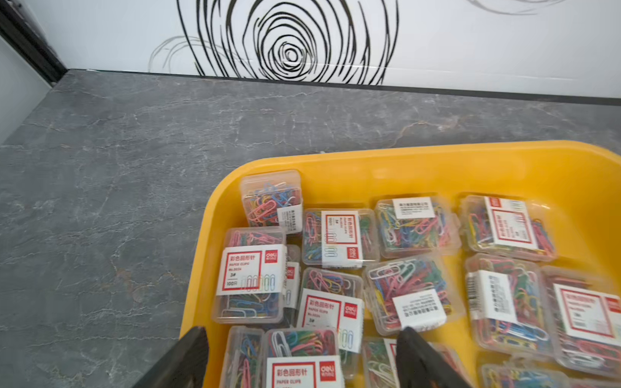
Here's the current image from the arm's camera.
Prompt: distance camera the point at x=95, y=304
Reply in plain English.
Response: The camera sees the point at x=95, y=304 at a depth of 0.239 m.

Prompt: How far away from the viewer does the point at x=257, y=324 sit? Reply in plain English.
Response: The image puts the point at x=257, y=324 at a depth of 0.185 m.

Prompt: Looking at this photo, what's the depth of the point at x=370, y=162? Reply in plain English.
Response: Measured from the camera, the point at x=370, y=162 is 0.227 m away.

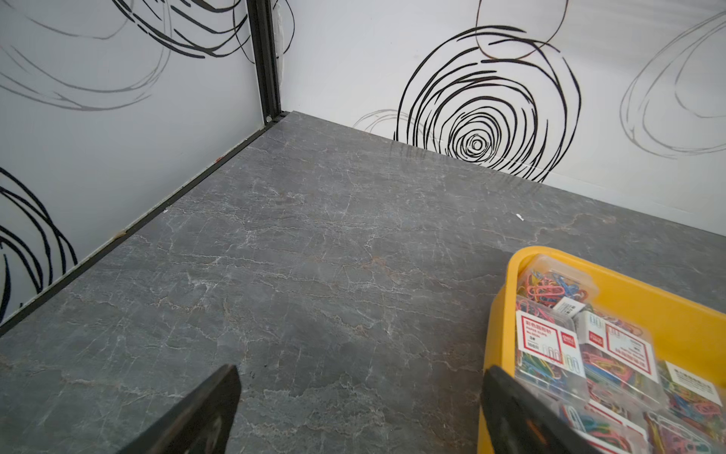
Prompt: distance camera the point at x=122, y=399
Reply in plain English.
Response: The camera sees the point at x=122, y=399 at a depth of 0.186 m.

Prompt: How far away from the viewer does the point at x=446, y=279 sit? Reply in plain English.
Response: The image puts the point at x=446, y=279 at a depth of 0.295 m.

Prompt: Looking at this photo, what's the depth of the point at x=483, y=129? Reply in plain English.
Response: Measured from the camera, the point at x=483, y=129 is 0.485 m away.

